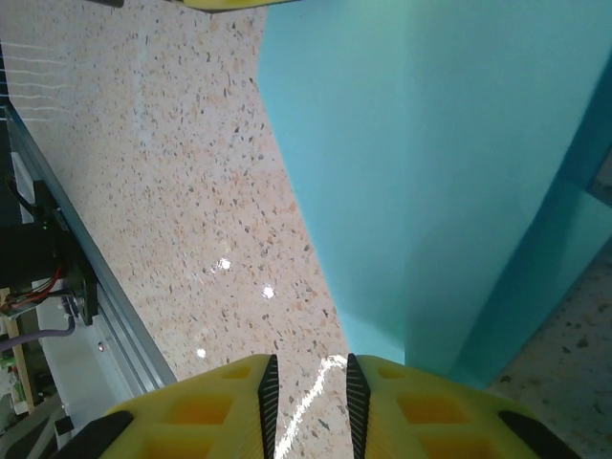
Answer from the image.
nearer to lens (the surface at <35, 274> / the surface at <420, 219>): the surface at <420, 219>
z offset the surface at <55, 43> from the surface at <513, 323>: 22.1 centimeters
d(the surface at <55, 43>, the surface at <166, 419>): 35.2 centimeters
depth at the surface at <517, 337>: 8.0 centimeters
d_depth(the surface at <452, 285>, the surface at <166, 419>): 2.7 centimeters
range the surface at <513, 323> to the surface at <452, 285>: 1.5 centimeters
